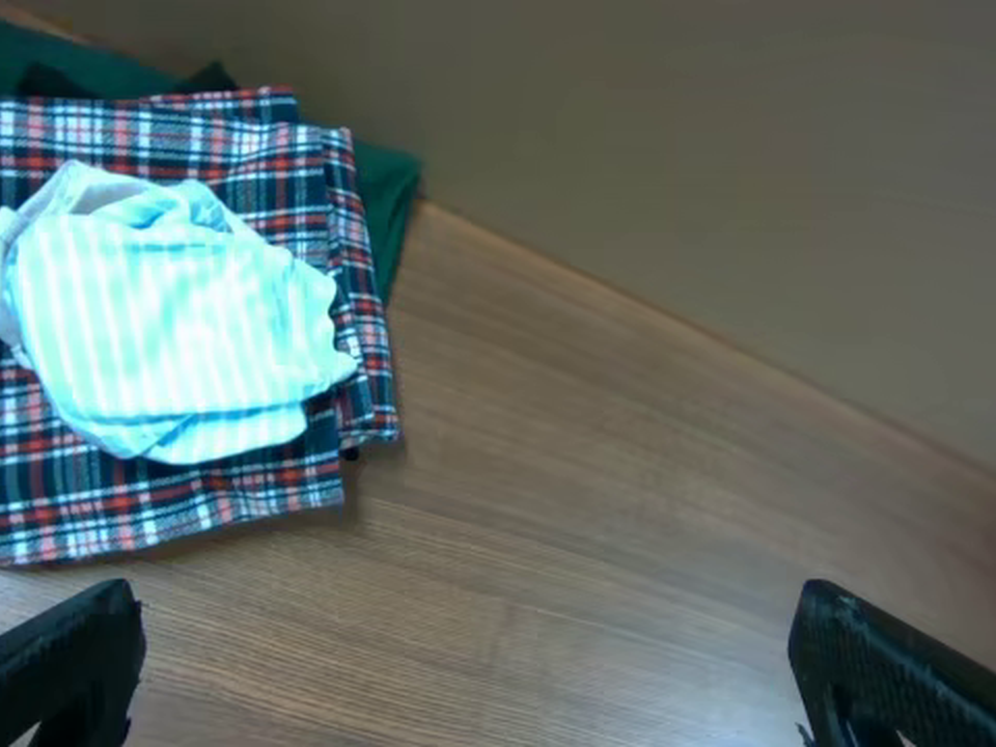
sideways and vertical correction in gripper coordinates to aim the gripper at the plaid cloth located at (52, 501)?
211 millimetres left, 133 millimetres down
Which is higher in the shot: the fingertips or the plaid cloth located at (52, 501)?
the plaid cloth located at (52, 501)
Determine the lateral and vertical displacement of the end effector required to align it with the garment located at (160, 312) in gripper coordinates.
146 millimetres left, 40 millimetres down
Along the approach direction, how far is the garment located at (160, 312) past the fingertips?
224 millimetres
